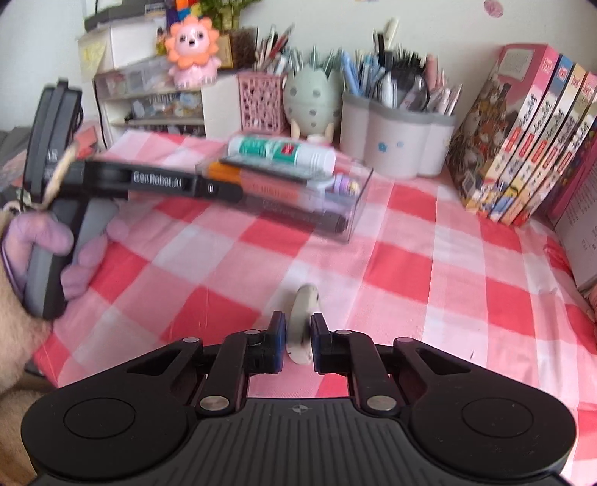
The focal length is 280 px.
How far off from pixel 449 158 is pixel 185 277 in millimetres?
406

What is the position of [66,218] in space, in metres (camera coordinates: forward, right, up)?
(0.164, -0.180, 0.021)

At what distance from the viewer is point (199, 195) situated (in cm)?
19.7

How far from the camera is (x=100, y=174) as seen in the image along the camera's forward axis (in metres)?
0.149

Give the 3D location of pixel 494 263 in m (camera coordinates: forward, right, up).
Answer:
(0.236, 0.199, -0.019)

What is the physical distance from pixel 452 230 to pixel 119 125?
1.750 ft

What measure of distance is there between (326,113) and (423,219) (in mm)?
200

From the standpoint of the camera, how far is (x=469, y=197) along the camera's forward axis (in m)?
0.293

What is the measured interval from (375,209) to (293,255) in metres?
0.109

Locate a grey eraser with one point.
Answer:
(302,320)

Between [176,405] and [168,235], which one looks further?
[168,235]

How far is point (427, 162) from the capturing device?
12.89 inches

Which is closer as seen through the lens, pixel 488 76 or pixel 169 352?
pixel 169 352

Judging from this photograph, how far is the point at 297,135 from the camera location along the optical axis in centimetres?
40.8

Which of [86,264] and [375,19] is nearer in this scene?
[86,264]

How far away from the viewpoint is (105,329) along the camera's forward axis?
0.573 ft

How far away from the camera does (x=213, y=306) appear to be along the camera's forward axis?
19.9 cm

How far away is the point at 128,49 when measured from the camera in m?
0.289
